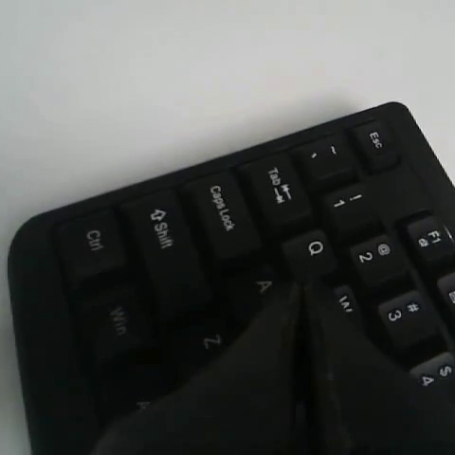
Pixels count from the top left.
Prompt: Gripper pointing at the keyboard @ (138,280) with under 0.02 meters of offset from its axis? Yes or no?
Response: No

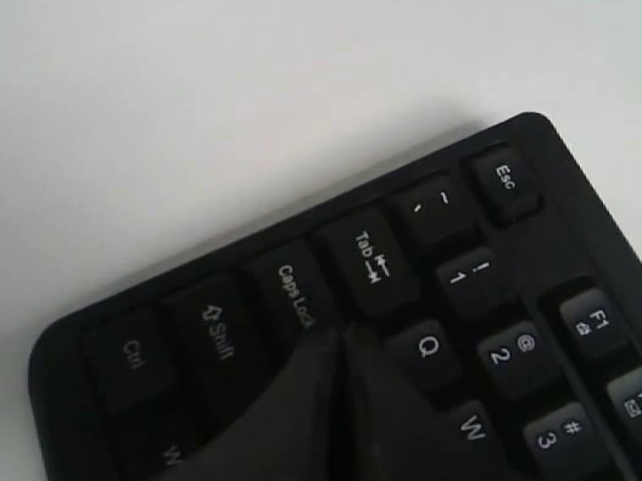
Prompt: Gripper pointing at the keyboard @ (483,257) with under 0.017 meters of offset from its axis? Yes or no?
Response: No

